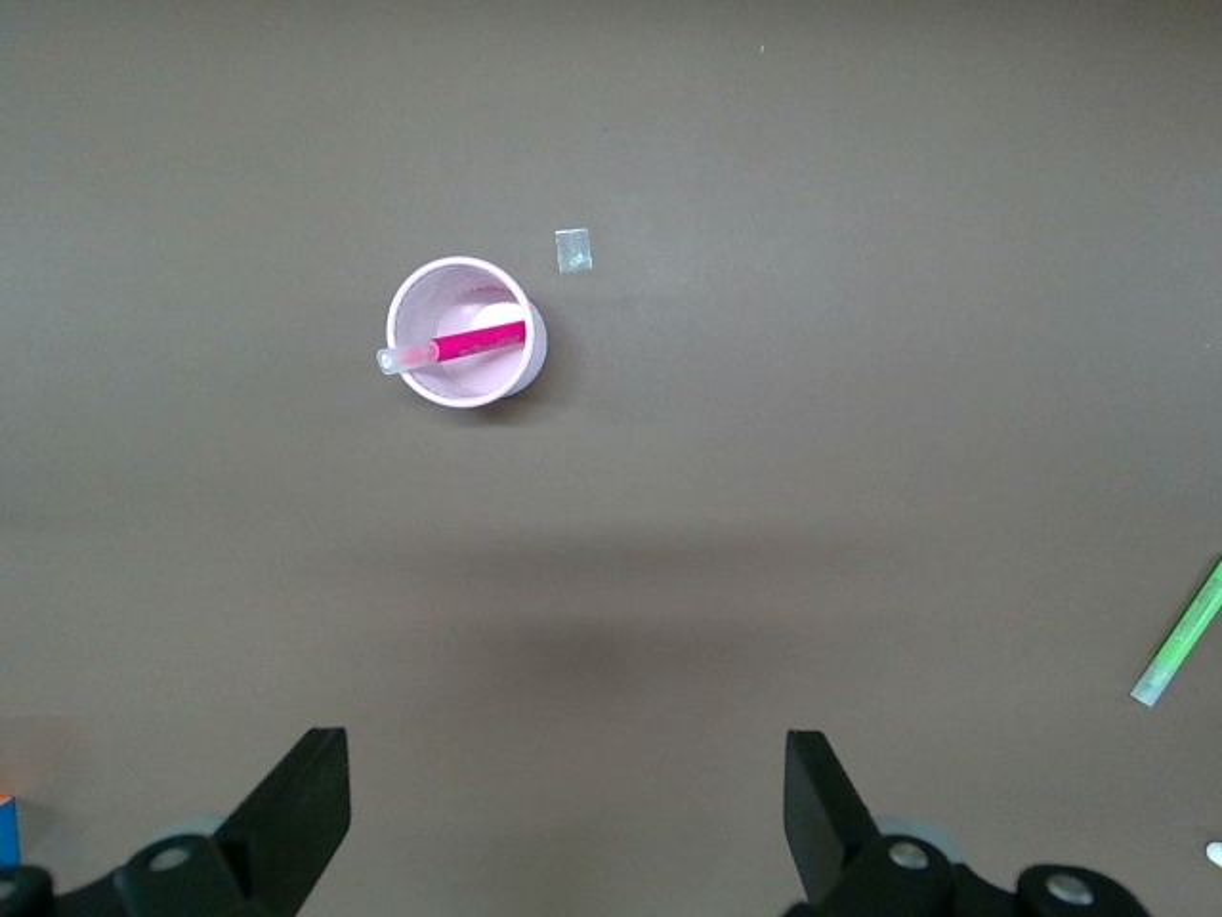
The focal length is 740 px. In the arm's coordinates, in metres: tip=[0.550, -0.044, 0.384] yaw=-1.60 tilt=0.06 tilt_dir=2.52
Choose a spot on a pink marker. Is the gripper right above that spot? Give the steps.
Pink marker: pixel (409, 358)
Going straight down, the gripper lands at: (620, 480)
Offset right in the image ≈ -0.127 m
Offset up in the image ≈ 0.090 m
Image right, in the arm's axes = (cos(yaw), sin(yaw)) = (cos(-1.60), sin(-1.60)) = (-0.029, -1.000)
Image up, in the arm's axes = (-sin(yaw), cos(yaw)) = (1.000, -0.029)
Move = offset right · image right + offset up · image up = -0.127 · (-0.029, -1.000) + 0.090 · (1.000, -0.029) = (0.094, 0.124) m
Goal = tip + move = (0.550, -0.044) + (0.094, 0.124) = (0.644, 0.080) m
Length of the move = √(0.094² + 0.124²) = 0.156 m
Lined up (within 0.02 m)? 0.156 ≥ 0.02, so no
